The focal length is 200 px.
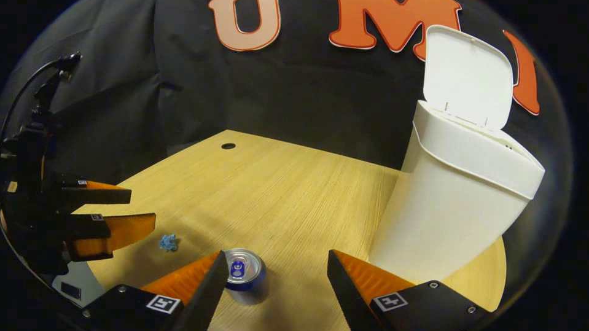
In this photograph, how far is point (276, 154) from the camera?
24.17 inches

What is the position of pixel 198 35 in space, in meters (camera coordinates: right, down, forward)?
(-0.329, -0.546, 0.499)

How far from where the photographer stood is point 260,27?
1.455 ft

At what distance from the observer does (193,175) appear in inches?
18.88

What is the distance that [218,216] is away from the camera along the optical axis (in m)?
0.367

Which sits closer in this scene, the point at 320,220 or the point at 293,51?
the point at 320,220

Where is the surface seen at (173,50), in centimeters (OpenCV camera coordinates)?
(-42.4, -49.1, 49.8)

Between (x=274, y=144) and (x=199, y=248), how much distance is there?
0.473 m

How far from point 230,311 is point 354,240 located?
0.840 feet

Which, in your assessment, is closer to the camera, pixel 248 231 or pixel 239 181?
pixel 248 231

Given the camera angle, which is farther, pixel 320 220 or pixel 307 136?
pixel 307 136

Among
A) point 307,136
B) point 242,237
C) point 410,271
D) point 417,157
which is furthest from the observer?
point 307,136

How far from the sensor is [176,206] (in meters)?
0.373

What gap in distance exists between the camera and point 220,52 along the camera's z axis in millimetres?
556

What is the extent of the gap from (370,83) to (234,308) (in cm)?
62.2

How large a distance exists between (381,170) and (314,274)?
422 mm

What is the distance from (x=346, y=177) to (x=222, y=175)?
332 millimetres

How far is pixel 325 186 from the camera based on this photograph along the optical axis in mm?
479

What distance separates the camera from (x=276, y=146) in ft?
2.184

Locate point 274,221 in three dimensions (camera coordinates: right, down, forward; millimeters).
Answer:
(-37, 125, 368)

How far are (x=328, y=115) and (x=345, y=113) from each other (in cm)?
5.5

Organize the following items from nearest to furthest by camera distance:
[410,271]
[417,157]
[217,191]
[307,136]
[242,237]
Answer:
[417,157] < [410,271] < [242,237] < [217,191] < [307,136]

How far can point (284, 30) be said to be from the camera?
43.3 cm
